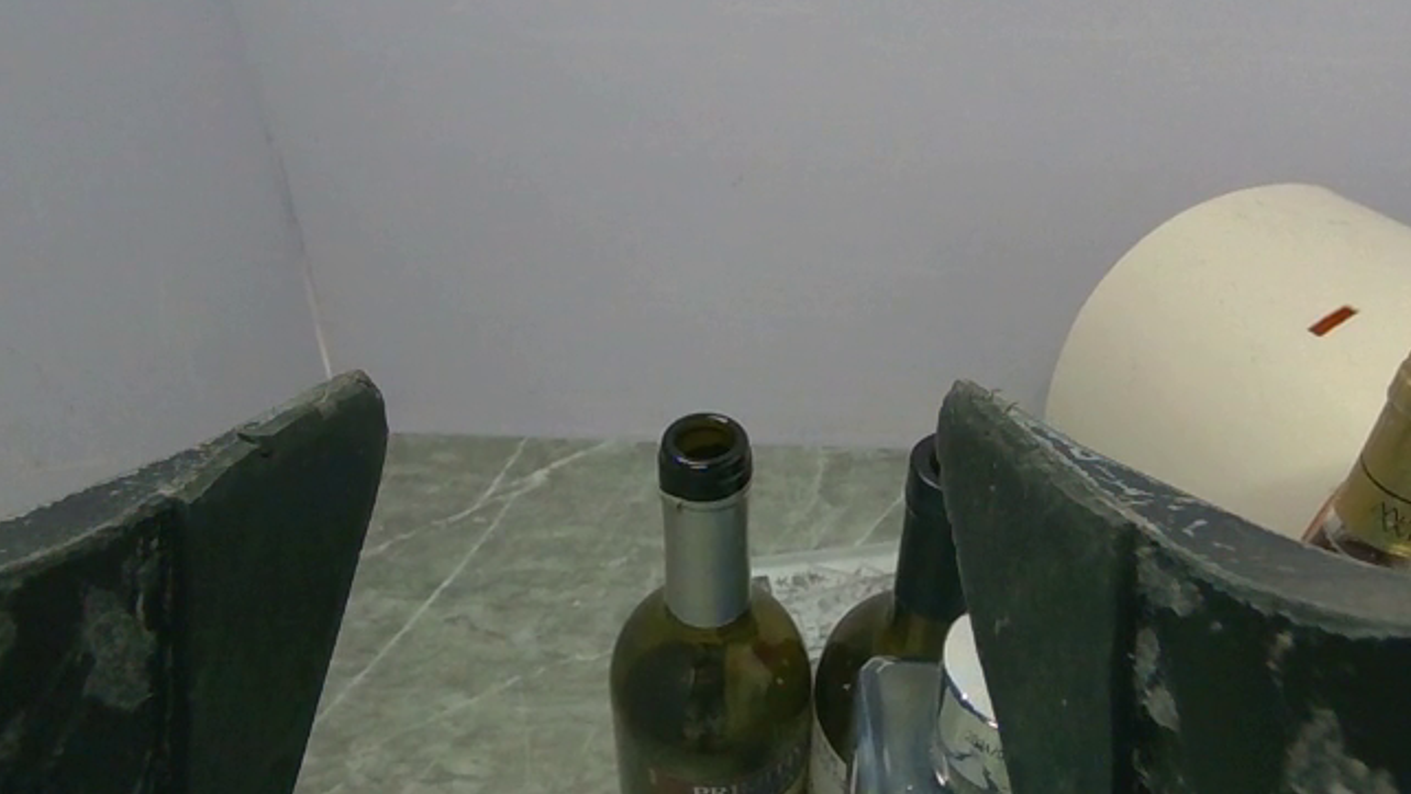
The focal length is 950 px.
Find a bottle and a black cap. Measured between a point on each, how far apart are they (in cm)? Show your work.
Bottle: pixel (1387, 520), depth: about 28.0 cm
Black cap: pixel (702, 443), depth: about 29.6 cm
Difference in the image plane: about 20.6 cm
Depth difference = 29.6 - 28.0 = 1.6 cm
Straight-line distance = sqrt(difference in the image plane^2 + depth difference^2) = sqrt(20.6^2 + 1.6^2) = 20.7 cm
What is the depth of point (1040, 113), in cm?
58.8
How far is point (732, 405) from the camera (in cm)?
71.5
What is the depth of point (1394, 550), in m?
0.283
